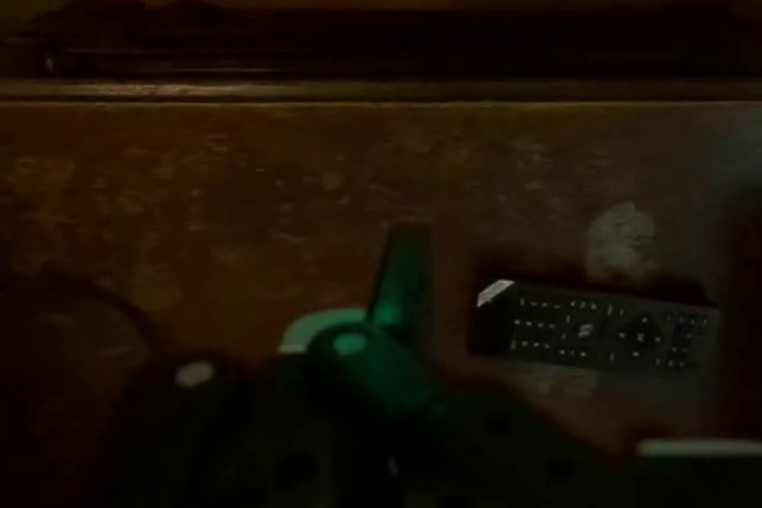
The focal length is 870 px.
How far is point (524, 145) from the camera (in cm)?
55.1
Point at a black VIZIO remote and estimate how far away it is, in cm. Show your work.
Position in the image: (542, 323)
Opposite edges: (473, 314), (711, 344)
Apparent span = sqrt((711 - 473)^2 + (344 - 314)^2) = 240 px
Actual span ≈ 15.7 cm
Depth = focal length * actual span / apparent span = 870 * 15.7 / 240 = 56.9 cm
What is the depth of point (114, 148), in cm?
53.3
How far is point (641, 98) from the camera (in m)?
0.550
